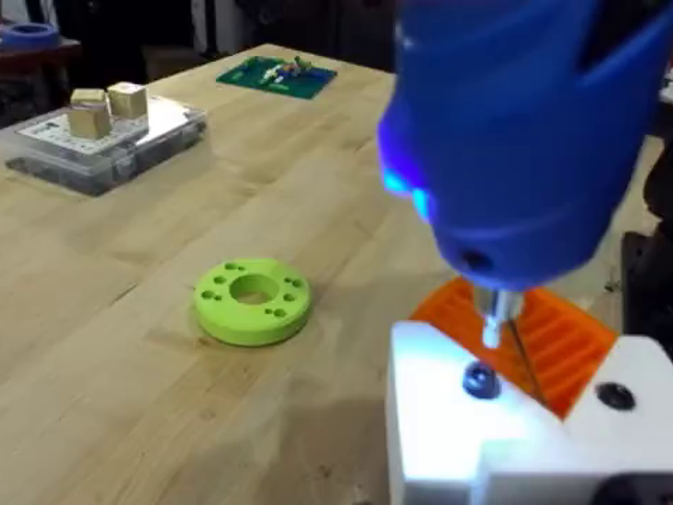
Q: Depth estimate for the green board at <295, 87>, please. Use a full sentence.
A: The camera sees the green board at <295, 87> at a depth of 32.9 inches.
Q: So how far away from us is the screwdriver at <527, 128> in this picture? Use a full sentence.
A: From the viewpoint of this photo, the screwdriver at <527, 128> is 2.7 inches away.
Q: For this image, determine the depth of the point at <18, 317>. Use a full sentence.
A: The point at <18, 317> has a depth from the camera of 14.9 inches.
